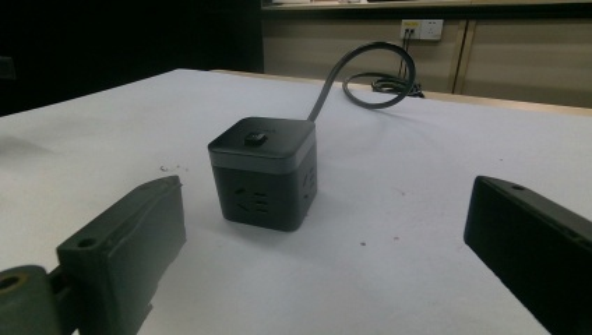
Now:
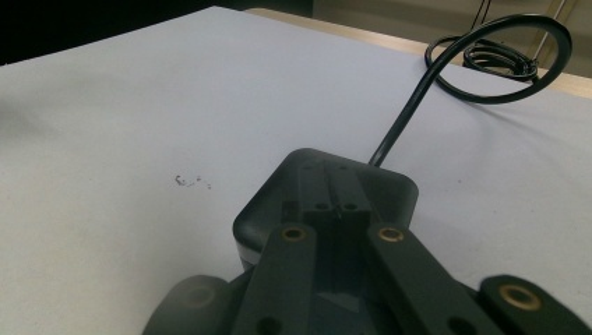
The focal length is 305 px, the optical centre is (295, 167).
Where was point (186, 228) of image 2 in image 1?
hidden
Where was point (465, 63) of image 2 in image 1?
[373, 89]
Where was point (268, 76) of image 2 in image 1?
[227, 107]
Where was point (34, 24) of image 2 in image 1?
[15, 91]
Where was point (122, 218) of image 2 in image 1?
[121, 192]
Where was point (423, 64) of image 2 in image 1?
[342, 92]
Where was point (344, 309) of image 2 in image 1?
[272, 171]
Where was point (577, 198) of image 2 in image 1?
[434, 149]
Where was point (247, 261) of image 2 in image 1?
[217, 168]
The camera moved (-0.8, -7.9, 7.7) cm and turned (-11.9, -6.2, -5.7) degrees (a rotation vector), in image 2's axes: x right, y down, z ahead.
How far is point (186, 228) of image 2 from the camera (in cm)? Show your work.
In image 1: hidden, so can't triangulate
Depth ≈ 18.3 cm
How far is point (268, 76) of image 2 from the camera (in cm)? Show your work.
In image 1: (227, 107)
Lens distortion: small
Without the rotation = (227, 107) rotated by (11.9, 6.2, 5.7) degrees = (267, 34)
Parallax in y = 34 - 76 = -42 px
Pixels from centre = 34 - 167 = -133 px
Depth = (focal length × move down - pixels from centre × move ahead) / parallax = (305 × (-7.9) - (-133) × 7.7) / (-42) = (-2409.5 - (-1024.1)) / (-42) = -1385.4 / (-42) = 33.0 cm
